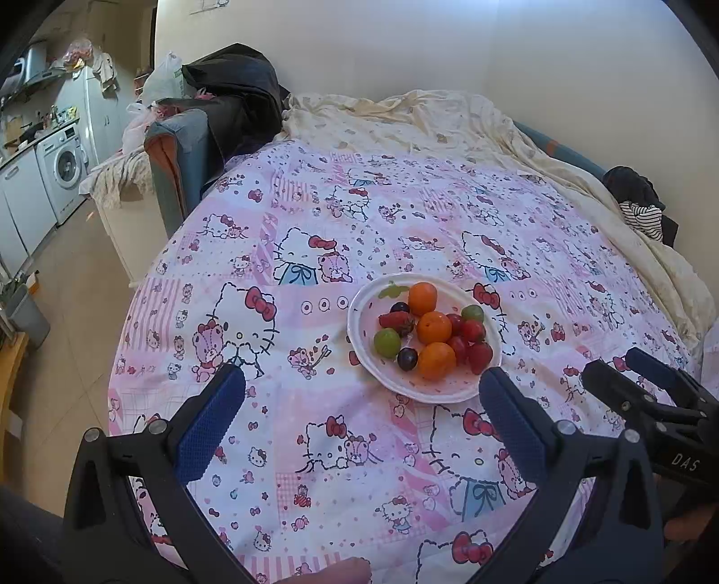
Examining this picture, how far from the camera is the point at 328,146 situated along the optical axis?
2.792 ft

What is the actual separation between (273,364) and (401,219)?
1.209 ft

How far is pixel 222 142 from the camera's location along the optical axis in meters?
0.57

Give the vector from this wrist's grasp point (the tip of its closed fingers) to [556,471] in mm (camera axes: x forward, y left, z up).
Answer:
(-84, -51, -13)

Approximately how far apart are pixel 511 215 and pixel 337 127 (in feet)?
2.71

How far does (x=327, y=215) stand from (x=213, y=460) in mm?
424

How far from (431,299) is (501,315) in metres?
0.12

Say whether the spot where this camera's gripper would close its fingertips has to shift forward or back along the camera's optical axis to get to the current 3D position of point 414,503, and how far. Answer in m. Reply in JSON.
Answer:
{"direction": "forward", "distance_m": 0.046}

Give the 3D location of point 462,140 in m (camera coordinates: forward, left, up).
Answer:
(1.130, -0.483, 0.708)

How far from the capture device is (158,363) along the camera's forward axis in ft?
0.77

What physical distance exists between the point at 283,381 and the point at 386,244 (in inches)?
11.03

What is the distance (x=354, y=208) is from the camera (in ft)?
1.74

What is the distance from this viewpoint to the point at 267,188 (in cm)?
47.4

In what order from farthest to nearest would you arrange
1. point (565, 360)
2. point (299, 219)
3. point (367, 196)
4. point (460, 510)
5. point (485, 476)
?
point (367, 196)
point (299, 219)
point (565, 360)
point (485, 476)
point (460, 510)

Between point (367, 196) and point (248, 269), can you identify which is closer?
point (248, 269)

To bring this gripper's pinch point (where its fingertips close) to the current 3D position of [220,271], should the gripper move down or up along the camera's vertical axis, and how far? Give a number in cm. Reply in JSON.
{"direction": "up", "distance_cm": 5.7}

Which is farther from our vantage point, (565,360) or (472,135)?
(472,135)

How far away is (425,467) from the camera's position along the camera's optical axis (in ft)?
0.71

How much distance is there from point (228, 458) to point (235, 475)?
0.02 m

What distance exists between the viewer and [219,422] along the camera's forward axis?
0.266 feet

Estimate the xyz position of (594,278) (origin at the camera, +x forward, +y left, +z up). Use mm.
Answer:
(458, -524, 21)

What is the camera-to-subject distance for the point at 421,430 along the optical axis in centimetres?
25.2

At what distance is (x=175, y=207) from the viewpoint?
16.51 inches

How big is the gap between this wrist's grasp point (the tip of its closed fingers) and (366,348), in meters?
0.18

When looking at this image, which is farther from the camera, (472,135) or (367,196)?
(472,135)

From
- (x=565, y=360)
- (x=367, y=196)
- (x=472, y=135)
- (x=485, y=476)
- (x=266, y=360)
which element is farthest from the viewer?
(x=472, y=135)

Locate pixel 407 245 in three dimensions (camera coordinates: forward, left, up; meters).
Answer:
(0.464, -0.079, 0.072)
